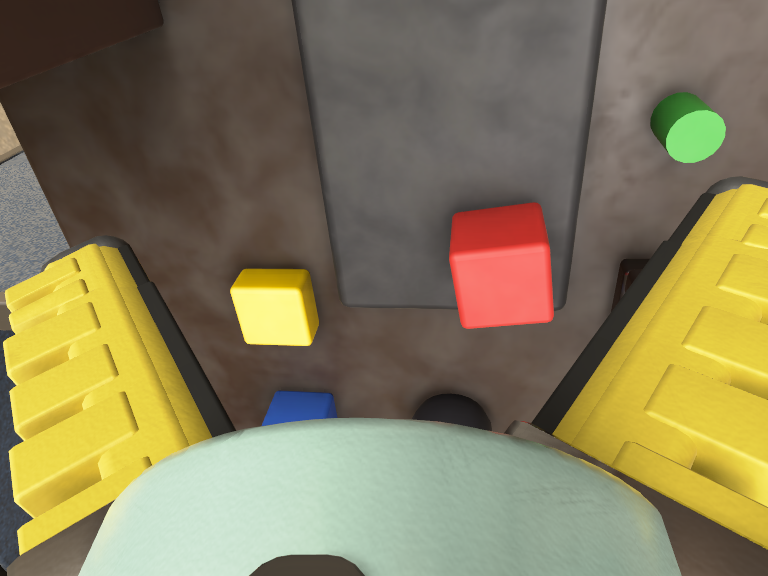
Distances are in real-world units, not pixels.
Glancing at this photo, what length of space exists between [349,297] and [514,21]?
0.620 ft

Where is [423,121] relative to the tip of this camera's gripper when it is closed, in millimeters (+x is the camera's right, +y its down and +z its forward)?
(17, -83, 168)

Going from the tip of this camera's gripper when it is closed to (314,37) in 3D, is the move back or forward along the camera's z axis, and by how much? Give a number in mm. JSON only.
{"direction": "forward", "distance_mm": 151}

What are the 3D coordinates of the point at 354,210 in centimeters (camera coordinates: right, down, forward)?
(-1.8, -4.6, 32.2)

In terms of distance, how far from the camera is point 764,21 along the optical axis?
254mm

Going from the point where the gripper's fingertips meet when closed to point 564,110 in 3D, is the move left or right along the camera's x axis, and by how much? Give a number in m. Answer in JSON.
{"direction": "right", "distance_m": 0.087}

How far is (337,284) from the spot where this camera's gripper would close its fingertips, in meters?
0.24

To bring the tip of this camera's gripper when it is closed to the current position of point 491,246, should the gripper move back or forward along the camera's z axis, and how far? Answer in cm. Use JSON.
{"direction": "forward", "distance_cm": 15.3}

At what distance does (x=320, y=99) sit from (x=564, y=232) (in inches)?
6.11

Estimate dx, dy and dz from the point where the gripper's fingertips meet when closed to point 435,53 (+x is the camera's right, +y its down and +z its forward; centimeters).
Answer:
(2.1, -11.1, 14.8)

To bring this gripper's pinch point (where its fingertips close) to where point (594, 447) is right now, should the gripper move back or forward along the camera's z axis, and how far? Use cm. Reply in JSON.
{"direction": "back", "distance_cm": 5.7}

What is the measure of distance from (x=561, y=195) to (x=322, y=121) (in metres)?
0.14

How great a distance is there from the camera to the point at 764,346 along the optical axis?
6.7cm

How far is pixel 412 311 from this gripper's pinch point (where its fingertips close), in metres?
0.27

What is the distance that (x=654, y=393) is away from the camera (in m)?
0.07

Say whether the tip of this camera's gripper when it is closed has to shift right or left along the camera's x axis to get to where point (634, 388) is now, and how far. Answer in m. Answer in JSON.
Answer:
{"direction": "right", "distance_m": 0.026}

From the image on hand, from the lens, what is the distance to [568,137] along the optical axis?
0.918 feet

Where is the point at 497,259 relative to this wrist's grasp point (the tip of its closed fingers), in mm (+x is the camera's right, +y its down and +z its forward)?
(52, -10, 152)

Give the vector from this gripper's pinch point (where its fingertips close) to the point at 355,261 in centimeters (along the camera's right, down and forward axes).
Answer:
(-2.2, -1.2, 22.5)

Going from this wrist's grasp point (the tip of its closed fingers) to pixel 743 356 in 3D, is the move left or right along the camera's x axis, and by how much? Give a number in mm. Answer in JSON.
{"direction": "right", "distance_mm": 40}
